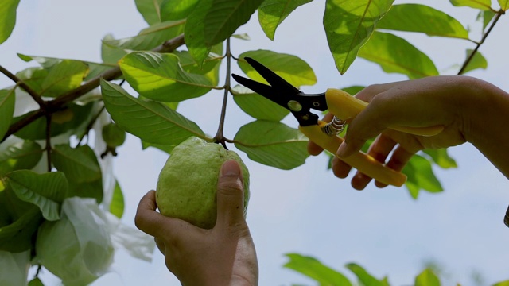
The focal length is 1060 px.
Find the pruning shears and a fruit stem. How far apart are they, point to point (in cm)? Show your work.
Pruning shears: at (328, 129), depth: about 101.3 cm
Fruit stem: at (225, 98), depth: about 104.6 cm
Gap across the image: about 10.4 cm
Depth gap = 104.6 - 101.3 = 3.3 cm
Total distance = sqrt(gap across the image^2 + depth gap^2) = sqrt(10.4^2 + 3.3^2) = 10.9 cm
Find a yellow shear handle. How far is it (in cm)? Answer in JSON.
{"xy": [357, 106], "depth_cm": 95.2}
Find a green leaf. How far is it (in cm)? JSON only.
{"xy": [147, 117], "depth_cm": 101.5}
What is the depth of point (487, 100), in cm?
94.9
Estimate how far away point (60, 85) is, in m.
1.143
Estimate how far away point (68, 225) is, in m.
1.101
